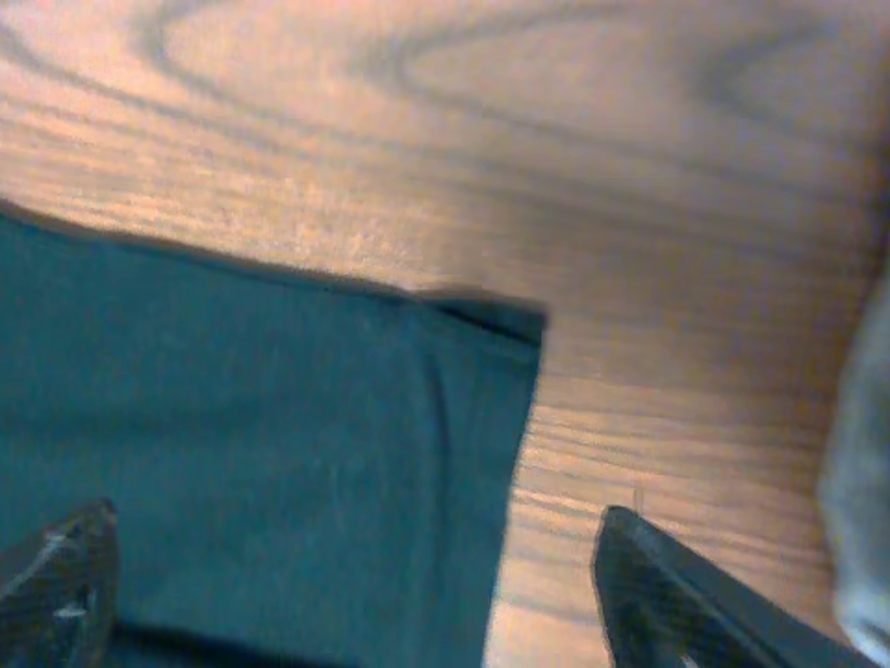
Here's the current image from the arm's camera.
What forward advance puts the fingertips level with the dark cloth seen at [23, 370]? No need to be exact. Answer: 15 cm
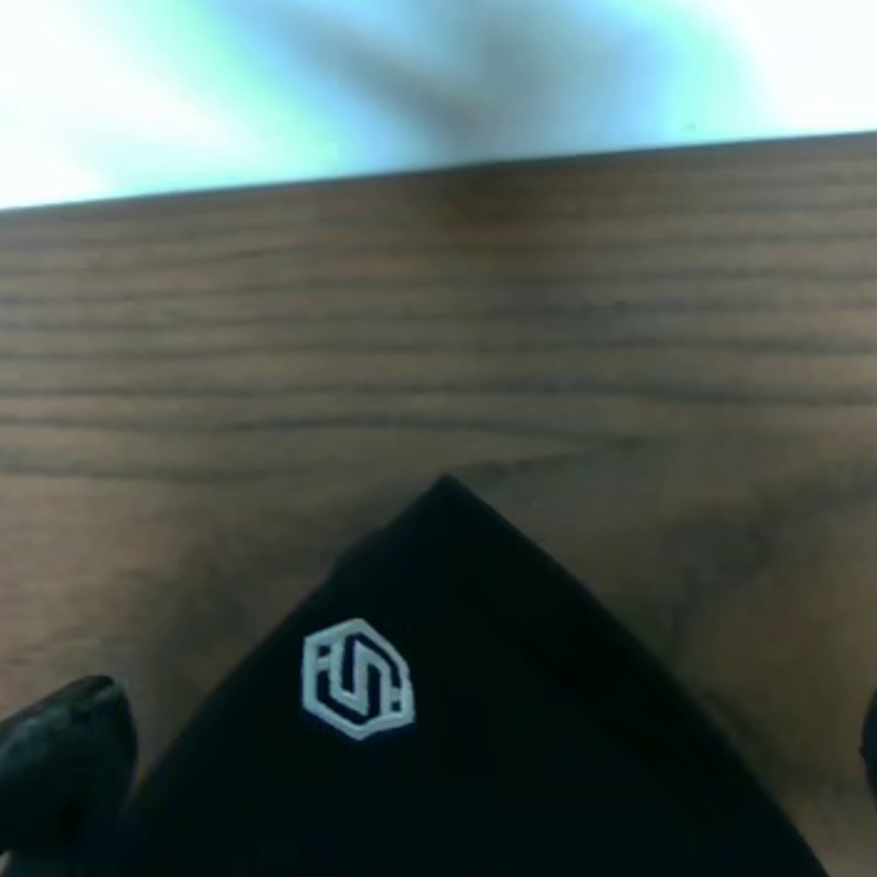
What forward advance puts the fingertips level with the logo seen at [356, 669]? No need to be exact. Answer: 2 cm
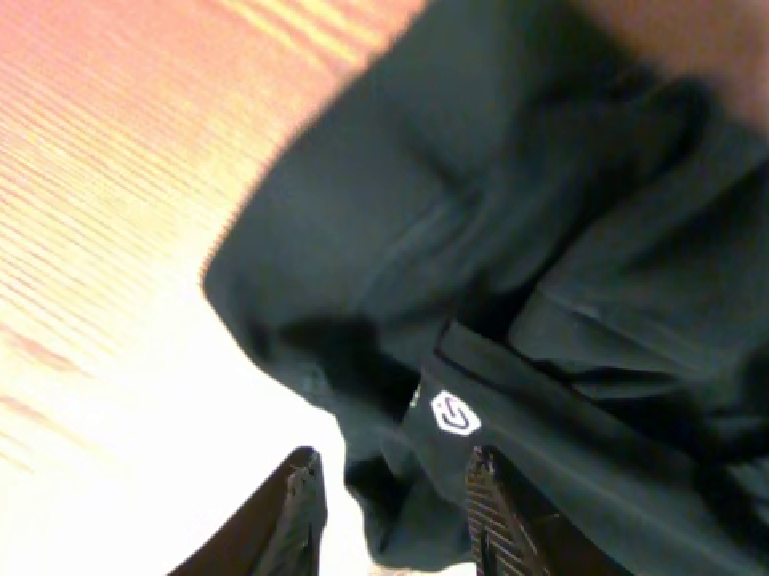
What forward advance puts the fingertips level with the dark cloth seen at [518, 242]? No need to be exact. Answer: 12 cm
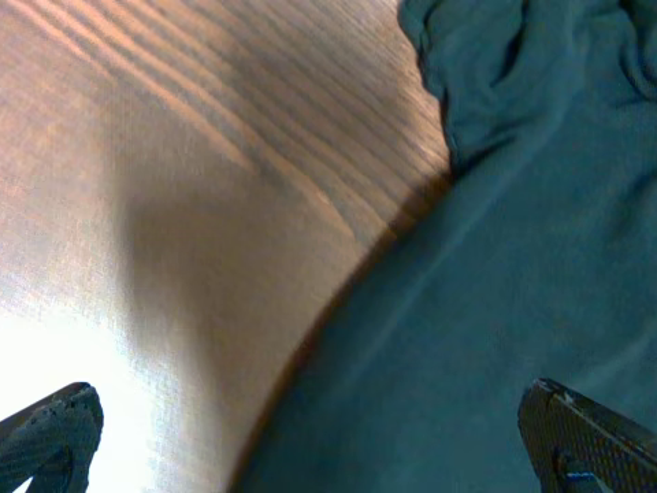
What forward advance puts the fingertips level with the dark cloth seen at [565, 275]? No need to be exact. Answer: 18 cm
